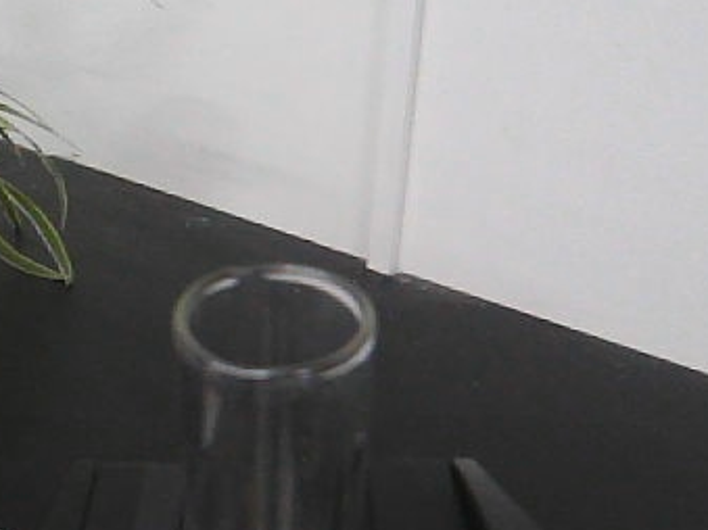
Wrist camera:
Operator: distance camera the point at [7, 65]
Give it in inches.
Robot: About 44.6in
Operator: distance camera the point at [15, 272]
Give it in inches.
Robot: About 35.4in
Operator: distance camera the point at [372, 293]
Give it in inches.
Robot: About 35.7in
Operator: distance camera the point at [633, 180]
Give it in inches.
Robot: About 31.9in
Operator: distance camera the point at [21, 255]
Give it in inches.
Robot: About 36.2in
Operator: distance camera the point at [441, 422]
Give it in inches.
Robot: About 29.5in
